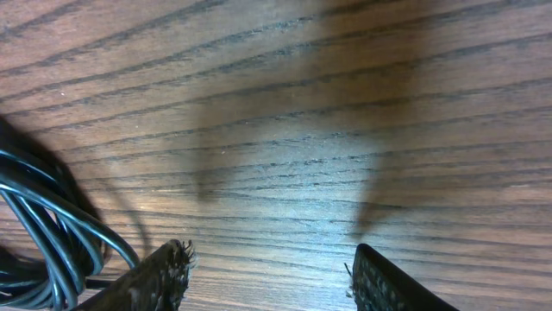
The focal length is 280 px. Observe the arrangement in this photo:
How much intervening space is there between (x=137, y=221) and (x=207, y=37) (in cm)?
8.7

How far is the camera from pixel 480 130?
74mm

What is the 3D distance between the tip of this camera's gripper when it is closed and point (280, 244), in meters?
0.017

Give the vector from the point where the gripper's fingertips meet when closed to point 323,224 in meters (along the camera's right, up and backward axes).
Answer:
(0.019, 0.009, -0.007)

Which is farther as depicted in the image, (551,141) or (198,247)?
(198,247)

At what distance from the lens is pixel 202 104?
8.6 cm

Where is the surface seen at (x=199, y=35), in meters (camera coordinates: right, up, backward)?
(-0.020, 0.032, -0.076)

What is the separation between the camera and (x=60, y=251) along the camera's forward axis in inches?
4.86

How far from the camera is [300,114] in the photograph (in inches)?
3.22

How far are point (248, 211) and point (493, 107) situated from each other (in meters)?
0.081

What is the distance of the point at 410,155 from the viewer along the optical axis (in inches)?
3.22

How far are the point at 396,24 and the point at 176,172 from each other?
83 mm

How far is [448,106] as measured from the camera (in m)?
0.073

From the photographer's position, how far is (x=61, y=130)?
103 millimetres

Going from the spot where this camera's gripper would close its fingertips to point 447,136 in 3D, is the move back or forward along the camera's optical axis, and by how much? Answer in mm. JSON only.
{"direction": "back", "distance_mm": 18}

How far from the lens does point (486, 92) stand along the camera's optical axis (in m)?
0.069

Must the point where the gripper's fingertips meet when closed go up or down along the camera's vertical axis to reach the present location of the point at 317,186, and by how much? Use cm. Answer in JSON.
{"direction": "up", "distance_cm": 2.4}

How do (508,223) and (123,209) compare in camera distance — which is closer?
(508,223)

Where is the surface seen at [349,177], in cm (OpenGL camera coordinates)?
(2.4, -0.7, -9.0)

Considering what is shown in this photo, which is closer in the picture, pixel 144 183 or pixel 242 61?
pixel 242 61

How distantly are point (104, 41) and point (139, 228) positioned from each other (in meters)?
0.079

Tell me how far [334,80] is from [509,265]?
0.089 meters

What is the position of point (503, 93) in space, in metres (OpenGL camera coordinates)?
(0.057, 0.015, -0.069)

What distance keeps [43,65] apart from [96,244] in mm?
79

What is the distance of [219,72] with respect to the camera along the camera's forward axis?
8.0 cm
